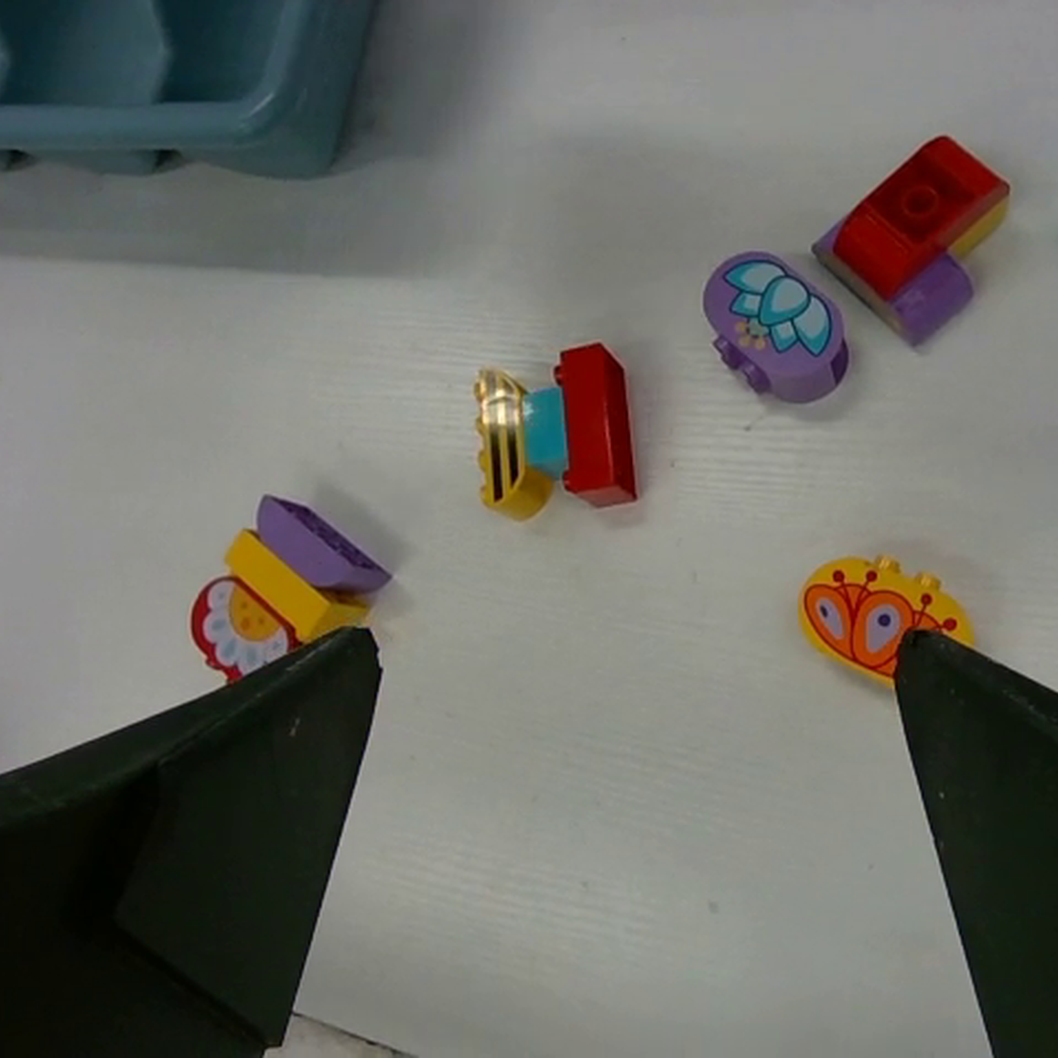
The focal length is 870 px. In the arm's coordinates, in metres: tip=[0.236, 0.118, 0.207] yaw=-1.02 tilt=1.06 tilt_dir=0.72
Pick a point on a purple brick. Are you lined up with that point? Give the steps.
Purple brick: pixel (294, 530)
Where the gripper would land if it went straight down: (793, 670)
Offset right in the image ≈ -0.219 m
Offset up in the image ≈ 0.063 m
Image right, in the arm's axes = (cos(yaw), sin(yaw)) = (cos(-1.02), sin(-1.02)) = (0.523, -0.852)
Image up, in the arm's axes = (-sin(yaw), cos(yaw)) = (0.852, 0.523)
Move = offset right * image right + offset up * image up = -0.219 * (0.523, -0.852) + 0.063 * (0.852, 0.523) = (-0.061, 0.220) m
Target = tip + move = (0.236, 0.118) + (-0.061, 0.220) = (0.175, 0.338) m
Distance to move = sqrt((-0.061)^2 + 0.220^2) = 0.228 m
Lined up (within 0.02 m)? 0.228 >= 0.02, so no
